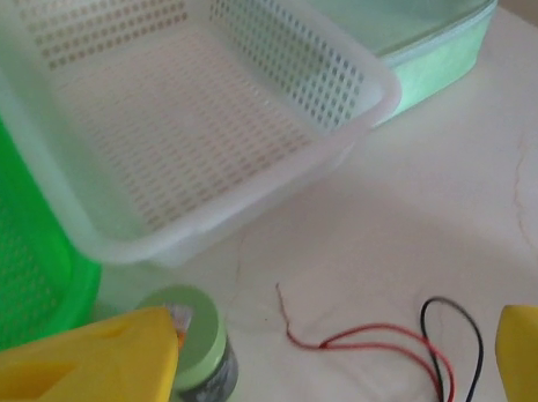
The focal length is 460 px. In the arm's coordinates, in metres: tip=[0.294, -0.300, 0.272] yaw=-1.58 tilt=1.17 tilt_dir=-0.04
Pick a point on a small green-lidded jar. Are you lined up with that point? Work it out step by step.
Small green-lidded jar: at (205, 380)
Where the gripper would land, going straight down: below the image
Gap right in the image ~ -0.058 m
Gap up in the image ~ 0.037 m
Image right, in the arm's axes = (cos(yaw), sin(yaw)) = (cos(-1.58), sin(-1.58)) = (-0.009, -1.000)
Image up, in the arm's axes = (-sin(yaw), cos(yaw)) = (1.000, -0.009)
Move = gap right * image right + gap up * image up = -0.058 * (-0.009, -1.000) + 0.037 * (1.000, -0.009) = (0.038, 0.058) m
New position = tip + move = (0.294, -0.300) + (0.038, 0.058) = (0.332, -0.242) m
Length of the move = sqrt(0.038**2 + 0.058**2) = 0.069 m
Lined up (within 0.02 m)? 0.069 >= 0.02, so no
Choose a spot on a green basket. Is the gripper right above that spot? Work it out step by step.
Green basket: at (28, 288)
Where the gripper would land, going straight down: below the image
Gap right in the image ~ -0.218 m
Gap up in the image ~ 0.119 m
Image right, in the arm's axes = (cos(yaw), sin(yaw)) = (cos(-1.58), sin(-1.58)) = (-0.009, -1.000)
Image up, in the arm's axes = (-sin(yaw), cos(yaw)) = (1.000, -0.009)
Move = gap right * image right + gap up * image up = -0.218 * (-0.009, -1.000) + 0.119 * (1.000, -0.009) = (0.121, 0.217) m
New position = tip + move = (0.294, -0.300) + (0.121, 0.217) = (0.415, -0.083) m
Length of the move = sqrt(0.121**2 + 0.217**2) = 0.248 m
Lined up (within 0.02 m)? 0.248 >= 0.02, so no
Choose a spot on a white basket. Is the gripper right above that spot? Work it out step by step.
White basket: at (169, 92)
Where the gripper would land, going straight down: below the image
Gap right in the image ~ -0.157 m
Gap up in the image ~ 0.338 m
Image right, in the arm's axes = (cos(yaw), sin(yaw)) = (cos(-1.58), sin(-1.58)) = (-0.009, -1.000)
Image up, in the arm's axes = (-sin(yaw), cos(yaw)) = (1.000, -0.009)
Move = gap right * image right + gap up * image up = -0.157 * (-0.009, -1.000) + 0.338 * (1.000, -0.009) = (0.339, 0.154) m
New position = tip + move = (0.294, -0.300) + (0.339, 0.154) = (0.633, -0.146) m
Length of the move = sqrt(0.339**2 + 0.154**2) = 0.372 m
Lined up (within 0.02 m)? 0.372 >= 0.02, so no
